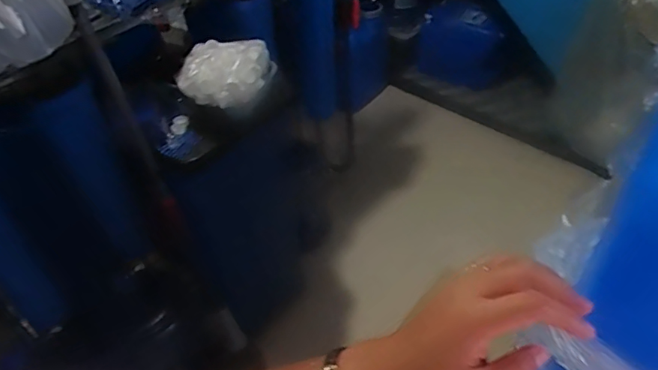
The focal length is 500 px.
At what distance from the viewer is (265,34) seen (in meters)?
1.301

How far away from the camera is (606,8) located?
1695 millimetres

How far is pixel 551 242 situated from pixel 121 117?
0.935 m

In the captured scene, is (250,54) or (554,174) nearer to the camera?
(250,54)

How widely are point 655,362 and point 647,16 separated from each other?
1.593 m

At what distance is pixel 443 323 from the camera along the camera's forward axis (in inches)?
12.63

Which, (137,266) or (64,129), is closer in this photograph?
(64,129)

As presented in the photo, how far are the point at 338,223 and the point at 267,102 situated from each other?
52.5cm

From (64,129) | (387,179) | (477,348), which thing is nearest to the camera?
(477,348)

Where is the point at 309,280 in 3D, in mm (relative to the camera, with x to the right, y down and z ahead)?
(-74, 356, 1853)

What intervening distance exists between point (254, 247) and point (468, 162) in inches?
44.01

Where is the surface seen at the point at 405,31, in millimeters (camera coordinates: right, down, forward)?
(393, -789, 2571)

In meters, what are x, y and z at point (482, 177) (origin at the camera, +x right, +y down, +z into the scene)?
(0.685, -0.033, 2.219)

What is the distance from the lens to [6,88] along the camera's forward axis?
0.881m

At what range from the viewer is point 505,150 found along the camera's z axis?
2262 mm

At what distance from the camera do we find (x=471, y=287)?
1.076ft

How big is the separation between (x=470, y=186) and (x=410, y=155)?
11.68 inches

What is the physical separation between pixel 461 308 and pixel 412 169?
75.16 inches

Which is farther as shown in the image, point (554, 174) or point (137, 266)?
point (554, 174)

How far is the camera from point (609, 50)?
5.670ft

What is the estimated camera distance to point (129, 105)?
1.104 m

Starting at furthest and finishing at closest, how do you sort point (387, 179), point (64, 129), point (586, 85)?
point (387, 179) → point (586, 85) → point (64, 129)

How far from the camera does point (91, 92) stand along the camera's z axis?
1030mm
